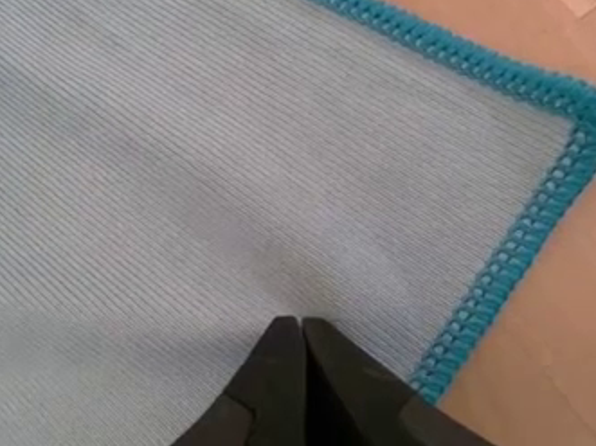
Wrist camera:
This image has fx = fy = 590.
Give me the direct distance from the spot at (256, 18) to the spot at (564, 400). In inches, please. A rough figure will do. 4 in
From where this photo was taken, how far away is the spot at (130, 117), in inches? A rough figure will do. 5 in
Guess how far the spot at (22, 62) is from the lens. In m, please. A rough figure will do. 0.13 m
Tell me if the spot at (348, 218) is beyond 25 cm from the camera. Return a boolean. false
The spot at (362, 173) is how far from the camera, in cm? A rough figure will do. 12 cm
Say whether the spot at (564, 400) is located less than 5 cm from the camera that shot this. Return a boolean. false
